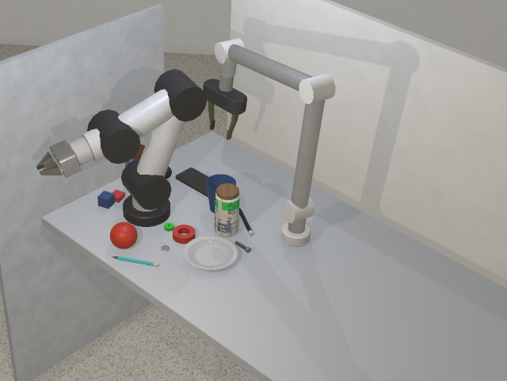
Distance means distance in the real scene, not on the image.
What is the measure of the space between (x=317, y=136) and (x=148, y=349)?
138.1cm

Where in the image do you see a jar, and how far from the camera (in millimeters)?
(226, 209), 2420 millimeters

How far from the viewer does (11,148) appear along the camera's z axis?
2.644 m

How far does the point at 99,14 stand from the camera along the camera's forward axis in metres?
5.170

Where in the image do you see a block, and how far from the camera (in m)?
[106, 199], 2.542 m

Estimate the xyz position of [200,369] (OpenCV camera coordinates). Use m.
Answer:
(-0.189, 0.642, 3.237)

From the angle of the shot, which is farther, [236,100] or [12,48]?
[12,48]

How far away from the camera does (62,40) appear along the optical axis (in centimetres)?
263.4

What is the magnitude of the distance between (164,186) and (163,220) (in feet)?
0.357

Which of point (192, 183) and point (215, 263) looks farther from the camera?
point (192, 183)

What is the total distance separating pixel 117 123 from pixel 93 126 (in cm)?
7.0

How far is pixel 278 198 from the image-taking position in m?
2.645

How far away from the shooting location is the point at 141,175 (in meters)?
2.448

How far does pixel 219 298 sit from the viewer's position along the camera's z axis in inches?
89.53

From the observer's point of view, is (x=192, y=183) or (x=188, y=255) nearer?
(x=188, y=255)

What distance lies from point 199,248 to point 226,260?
9.3 cm

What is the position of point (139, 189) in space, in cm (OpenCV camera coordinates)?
(-30.6, -0.3, 242.4)

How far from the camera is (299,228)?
2442mm

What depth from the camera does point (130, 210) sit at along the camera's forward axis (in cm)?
250.1
